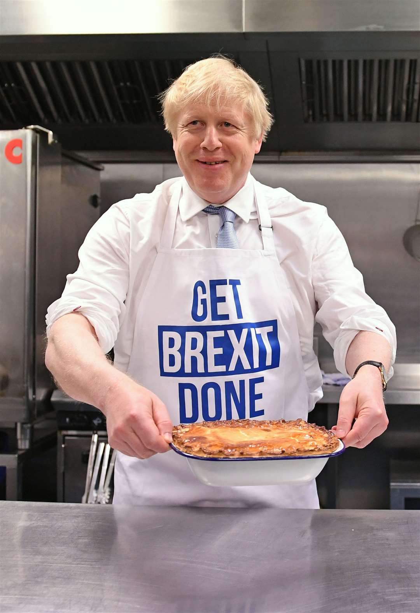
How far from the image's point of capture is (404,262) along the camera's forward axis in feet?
10.9

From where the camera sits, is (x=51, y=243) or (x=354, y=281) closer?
(x=354, y=281)

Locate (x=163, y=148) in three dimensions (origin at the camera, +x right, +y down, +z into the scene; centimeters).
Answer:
(-25, -83, 329)

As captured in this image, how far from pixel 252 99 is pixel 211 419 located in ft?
2.60

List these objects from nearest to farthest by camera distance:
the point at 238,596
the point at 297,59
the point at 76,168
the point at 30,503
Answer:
1. the point at 238,596
2. the point at 30,503
3. the point at 297,59
4. the point at 76,168

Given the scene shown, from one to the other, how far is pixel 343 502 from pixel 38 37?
2.49 meters

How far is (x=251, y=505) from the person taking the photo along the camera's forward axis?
142 cm

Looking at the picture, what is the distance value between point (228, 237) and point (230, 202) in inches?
4.0

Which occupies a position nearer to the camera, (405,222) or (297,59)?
(297,59)

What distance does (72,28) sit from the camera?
253 centimetres

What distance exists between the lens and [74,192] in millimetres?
3129

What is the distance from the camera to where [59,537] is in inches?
45.5

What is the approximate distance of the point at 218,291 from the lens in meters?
1.60

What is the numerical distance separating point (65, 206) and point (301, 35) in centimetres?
135

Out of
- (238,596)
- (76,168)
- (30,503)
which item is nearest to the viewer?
(238,596)

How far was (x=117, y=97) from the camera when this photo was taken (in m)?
2.97

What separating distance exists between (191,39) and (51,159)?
820mm

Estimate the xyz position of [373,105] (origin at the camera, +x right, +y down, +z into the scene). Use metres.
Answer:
(0.76, -0.93, 2.91)

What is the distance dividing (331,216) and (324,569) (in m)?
2.53

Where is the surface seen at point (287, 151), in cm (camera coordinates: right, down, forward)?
(41, -82, 333)

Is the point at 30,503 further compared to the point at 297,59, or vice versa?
the point at 297,59

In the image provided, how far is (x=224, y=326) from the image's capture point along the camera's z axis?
1.57m

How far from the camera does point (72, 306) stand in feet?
4.69
